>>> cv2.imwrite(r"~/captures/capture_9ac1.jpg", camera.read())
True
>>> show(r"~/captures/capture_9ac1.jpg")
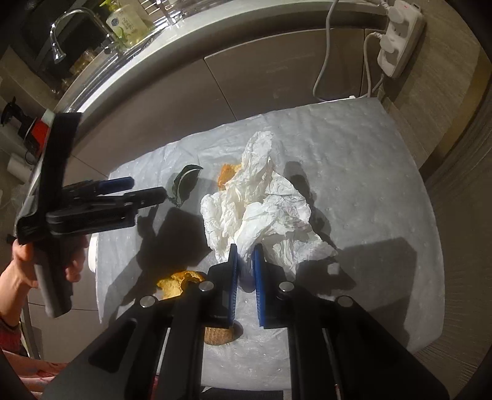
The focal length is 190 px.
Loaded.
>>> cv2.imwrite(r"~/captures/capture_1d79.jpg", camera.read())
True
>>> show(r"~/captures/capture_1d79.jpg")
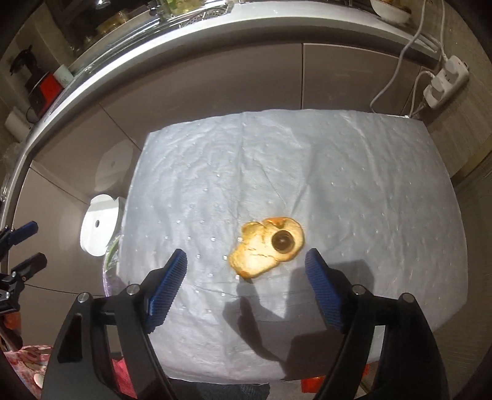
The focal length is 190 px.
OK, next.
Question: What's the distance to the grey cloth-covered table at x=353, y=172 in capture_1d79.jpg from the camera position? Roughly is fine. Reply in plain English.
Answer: It's 23 centimeters away.

